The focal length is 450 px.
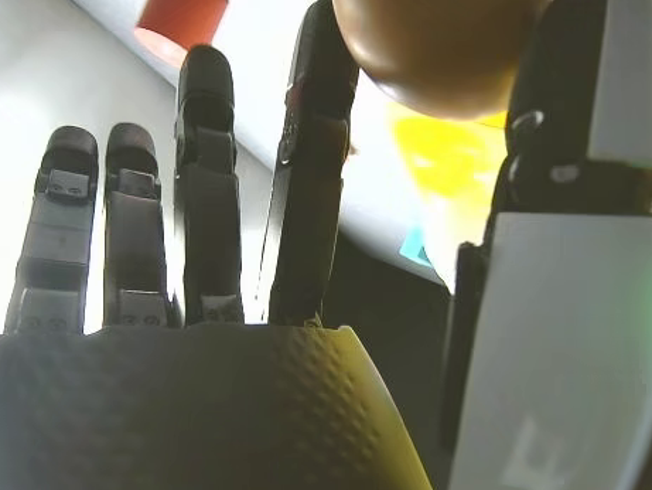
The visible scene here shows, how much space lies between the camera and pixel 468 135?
0.532ft

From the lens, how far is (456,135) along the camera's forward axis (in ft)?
0.546

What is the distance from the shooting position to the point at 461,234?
0.744ft

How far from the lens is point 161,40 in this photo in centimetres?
17.4
